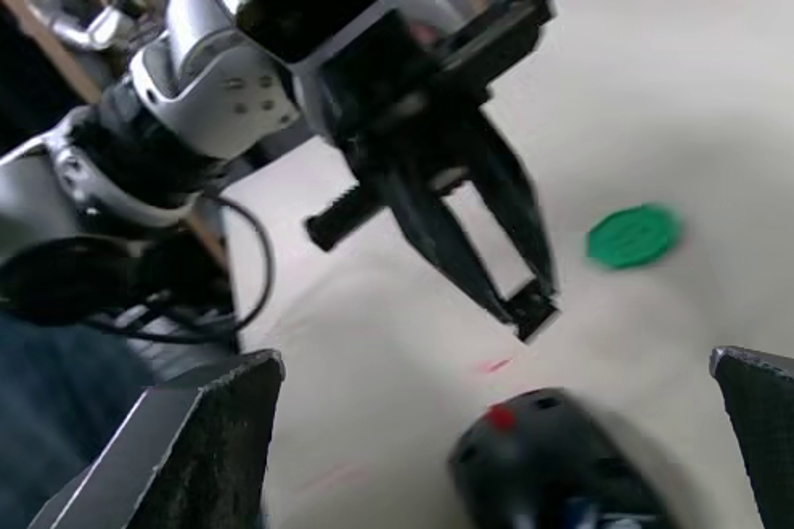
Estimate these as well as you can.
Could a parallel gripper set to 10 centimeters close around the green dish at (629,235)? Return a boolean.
True
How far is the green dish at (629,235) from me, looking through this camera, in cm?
31.7 centimeters
